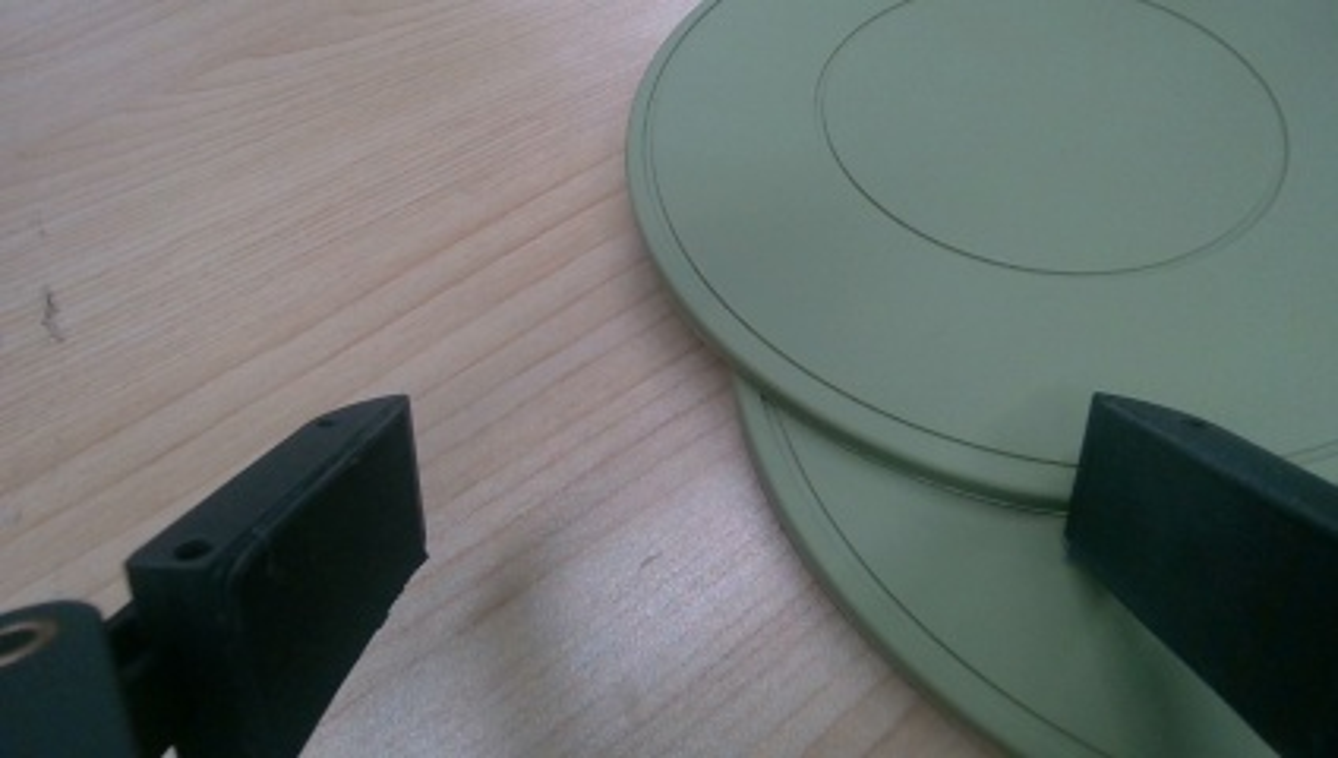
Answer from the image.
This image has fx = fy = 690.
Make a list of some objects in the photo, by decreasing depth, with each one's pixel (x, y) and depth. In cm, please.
- green round placemat: [932, 228], 12.2 cm
- green round placemat: [982, 604], 9.5 cm

